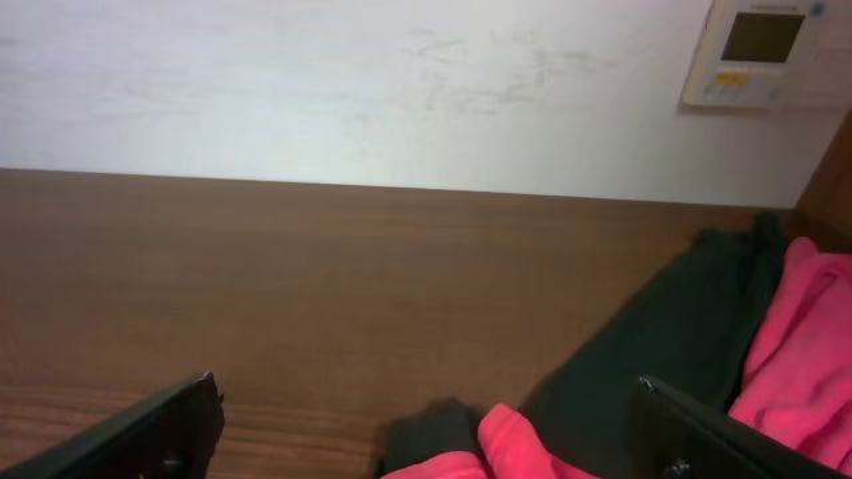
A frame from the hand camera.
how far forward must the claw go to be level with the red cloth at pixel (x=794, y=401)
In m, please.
0.155
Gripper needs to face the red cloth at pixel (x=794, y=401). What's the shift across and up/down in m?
right by 0.259, then down by 0.157
